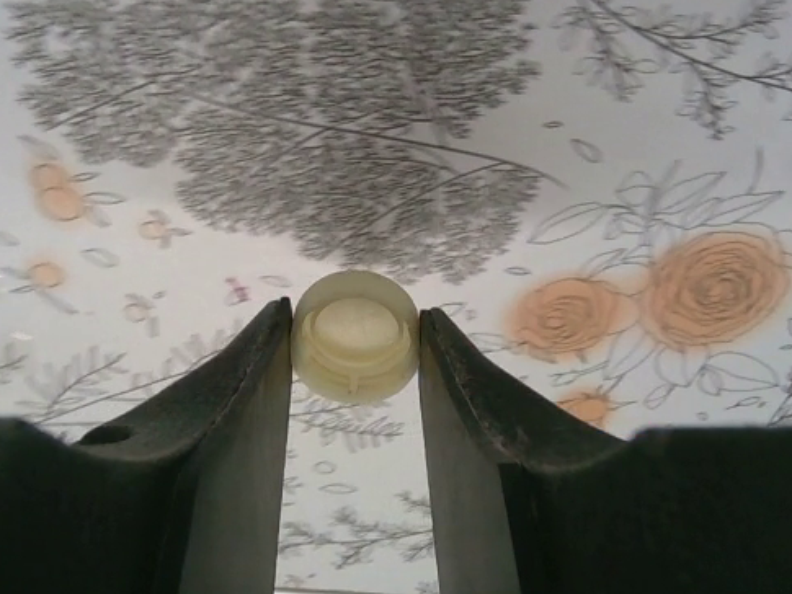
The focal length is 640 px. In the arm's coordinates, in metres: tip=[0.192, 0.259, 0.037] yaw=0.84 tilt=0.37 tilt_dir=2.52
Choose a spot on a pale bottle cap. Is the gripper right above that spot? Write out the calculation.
Pale bottle cap: pixel (356, 333)
Where the gripper would land: (356, 318)
Error right in the image ≈ 0.001 m
Error up in the image ≈ 0.002 m
Image right, in the arm's axes = (cos(yaw), sin(yaw)) = (cos(0.84), sin(0.84)) = (0.667, 0.745)
Image up, in the arm's axes = (-sin(yaw), cos(yaw)) = (-0.745, 0.667)
Move = error right * image right + error up * image up = 0.001 * (0.667, 0.745) + 0.002 * (-0.745, 0.667) = (-0.001, 0.002) m
Target = tip + move = (0.192, 0.259) + (-0.001, 0.002) = (0.191, 0.261) m
Distance to move = sqrt((-0.001)^2 + 0.002^2) = 0.002 m
Lined up (within 0.02 m)? 0.002 < 0.02, so yes
